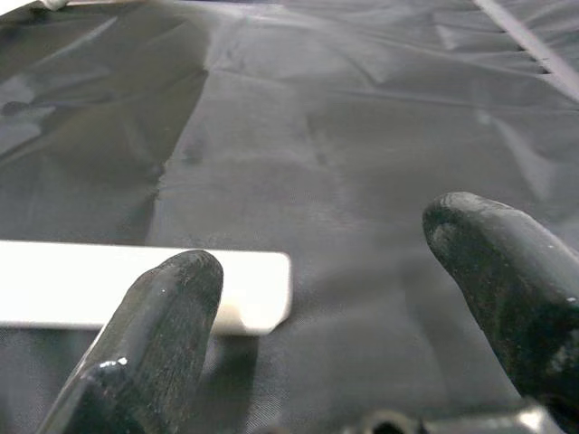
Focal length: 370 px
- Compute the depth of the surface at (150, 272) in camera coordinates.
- 80 mm.
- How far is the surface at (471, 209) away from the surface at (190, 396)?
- 73 mm.
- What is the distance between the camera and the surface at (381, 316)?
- 147 mm.
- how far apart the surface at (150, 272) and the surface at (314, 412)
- 78 mm.
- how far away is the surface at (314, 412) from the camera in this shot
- 121 mm.
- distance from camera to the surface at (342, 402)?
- 124 mm.
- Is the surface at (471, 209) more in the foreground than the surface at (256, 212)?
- Yes.
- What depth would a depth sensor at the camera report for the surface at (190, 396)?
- 76 mm.
